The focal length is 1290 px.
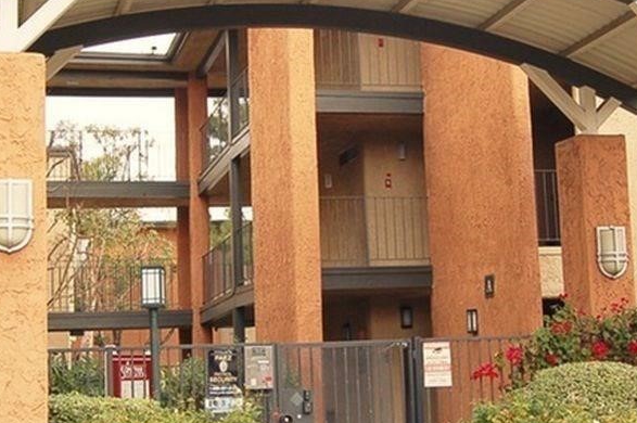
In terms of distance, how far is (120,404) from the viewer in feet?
36.5

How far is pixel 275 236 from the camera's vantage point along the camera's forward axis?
20909 millimetres

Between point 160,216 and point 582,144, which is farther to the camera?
point 160,216

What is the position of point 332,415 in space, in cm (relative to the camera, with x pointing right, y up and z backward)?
(23, -330, -2085)

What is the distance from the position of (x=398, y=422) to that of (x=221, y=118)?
8110 millimetres

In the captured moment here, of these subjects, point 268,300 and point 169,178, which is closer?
point 268,300

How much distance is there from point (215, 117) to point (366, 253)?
6.73 meters

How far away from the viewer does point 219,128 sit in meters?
27.1

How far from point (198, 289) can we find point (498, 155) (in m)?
11.8

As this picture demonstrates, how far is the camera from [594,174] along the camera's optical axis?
15320mm

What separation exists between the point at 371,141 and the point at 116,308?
827 centimetres

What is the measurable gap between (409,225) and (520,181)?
14.4 feet

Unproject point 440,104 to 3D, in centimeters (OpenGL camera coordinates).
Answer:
(201, 177, -2125)

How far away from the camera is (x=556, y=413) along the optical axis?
434 inches

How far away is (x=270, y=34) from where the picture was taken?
21172 mm

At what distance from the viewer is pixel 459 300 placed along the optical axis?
20.5 metres

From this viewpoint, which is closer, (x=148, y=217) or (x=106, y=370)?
(x=106, y=370)

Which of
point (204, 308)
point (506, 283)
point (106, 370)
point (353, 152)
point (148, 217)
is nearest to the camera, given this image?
point (106, 370)

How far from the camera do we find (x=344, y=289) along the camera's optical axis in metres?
21.1

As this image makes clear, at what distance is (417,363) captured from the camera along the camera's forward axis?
50.4ft

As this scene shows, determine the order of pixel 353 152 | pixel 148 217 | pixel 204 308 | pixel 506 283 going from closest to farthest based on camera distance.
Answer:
pixel 506 283 < pixel 353 152 < pixel 204 308 < pixel 148 217

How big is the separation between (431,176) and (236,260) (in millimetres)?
4760

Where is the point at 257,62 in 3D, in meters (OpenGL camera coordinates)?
(-1.05, 2.59, -22.26)
